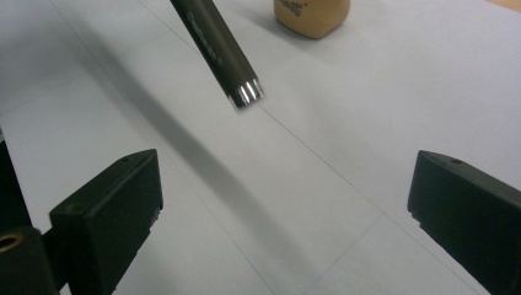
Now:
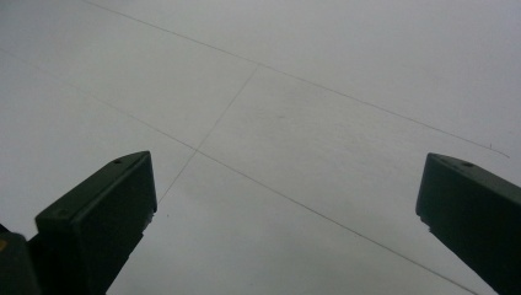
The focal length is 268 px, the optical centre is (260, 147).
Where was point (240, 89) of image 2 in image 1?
[353, 237]
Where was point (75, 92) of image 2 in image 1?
[173, 169]
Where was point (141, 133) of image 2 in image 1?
[228, 254]
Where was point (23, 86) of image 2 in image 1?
[128, 143]
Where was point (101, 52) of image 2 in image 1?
[209, 128]
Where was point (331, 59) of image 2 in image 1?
hidden
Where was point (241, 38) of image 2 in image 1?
[365, 165]
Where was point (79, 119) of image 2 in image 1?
[168, 206]
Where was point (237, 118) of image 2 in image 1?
[343, 281]
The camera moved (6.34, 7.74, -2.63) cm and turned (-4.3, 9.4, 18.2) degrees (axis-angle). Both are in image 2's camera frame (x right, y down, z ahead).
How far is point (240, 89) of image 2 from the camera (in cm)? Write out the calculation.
In image 1: (353, 237)
Lens distortion: small
Without the rotation = (353, 237) rotated by (4.3, -9.4, -18.2) degrees = (324, 187)
Parallax in y = 187 − 89 = 98 px
Pixels from centre = 187 − 147 = 40 px
Depth = (focal length × move down − pixels from centre × move ahead) / parallax = (268 × 7.74 − 40 × (-2.63)) / 98 = (2074.32 − (-105.2)) / 98 = 2179.52 / 98 = 22.2 cm
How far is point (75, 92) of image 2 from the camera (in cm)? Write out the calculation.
In image 1: (173, 169)
Lens distortion: small
Without the rotation = (173, 169) rotated by (4.3, -9.4, -18.2) degrees = (132, 185)
Parallax in y = 185 − 92 = 93 px
Pixels from centre = 185 − 147 = 38 px
Depth = (focal length × move down − pixels from centre × move ahead) / parallax = (268 × 7.74 − 38 × (-2.63)) / 93 = (2074.32 − (-99.94)) / 93 = 2174.26 / 93 = 23.4 cm
